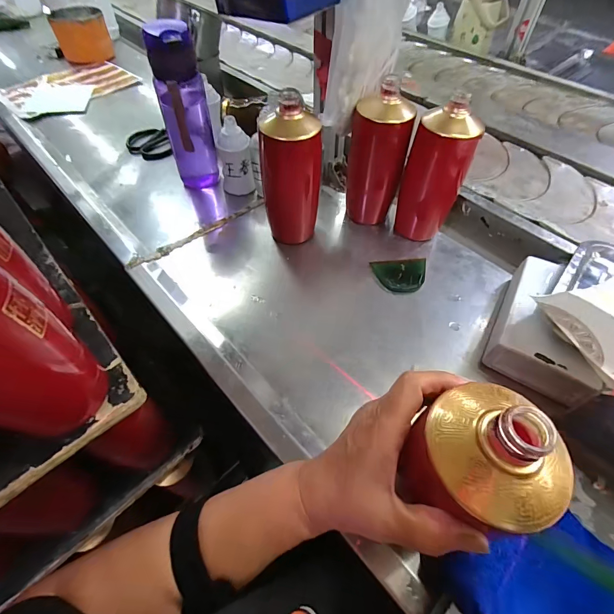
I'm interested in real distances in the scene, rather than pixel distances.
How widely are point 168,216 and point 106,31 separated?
48.1cm

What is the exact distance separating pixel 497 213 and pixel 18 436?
62.0cm

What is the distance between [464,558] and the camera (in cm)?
25.6

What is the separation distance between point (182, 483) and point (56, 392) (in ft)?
0.974

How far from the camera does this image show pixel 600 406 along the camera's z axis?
303 mm

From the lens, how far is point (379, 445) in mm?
218

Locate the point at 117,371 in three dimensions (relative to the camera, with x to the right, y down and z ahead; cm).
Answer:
(-17.7, 6.0, 32.1)

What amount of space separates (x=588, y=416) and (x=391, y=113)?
409 millimetres

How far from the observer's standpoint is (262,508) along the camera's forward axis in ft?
0.806

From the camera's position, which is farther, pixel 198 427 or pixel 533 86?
pixel 533 86

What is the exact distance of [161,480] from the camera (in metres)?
0.498

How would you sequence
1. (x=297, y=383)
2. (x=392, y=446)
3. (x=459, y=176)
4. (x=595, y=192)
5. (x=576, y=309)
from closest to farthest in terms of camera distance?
(x=392, y=446) < (x=576, y=309) < (x=297, y=383) < (x=459, y=176) < (x=595, y=192)

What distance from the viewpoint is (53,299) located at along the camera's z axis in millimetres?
323

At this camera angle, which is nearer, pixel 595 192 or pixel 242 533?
pixel 242 533

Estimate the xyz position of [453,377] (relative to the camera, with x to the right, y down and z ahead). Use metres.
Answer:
(0.098, 0.047, 0.230)

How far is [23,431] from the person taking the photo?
0.268 meters

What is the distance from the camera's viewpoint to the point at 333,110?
431mm

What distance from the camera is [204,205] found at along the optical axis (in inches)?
23.77

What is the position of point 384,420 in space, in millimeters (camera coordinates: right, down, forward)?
(50, 74, 223)

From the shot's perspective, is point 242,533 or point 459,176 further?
point 459,176

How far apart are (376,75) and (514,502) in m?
0.504

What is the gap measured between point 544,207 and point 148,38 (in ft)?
2.035

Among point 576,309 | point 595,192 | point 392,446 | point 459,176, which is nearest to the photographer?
point 392,446
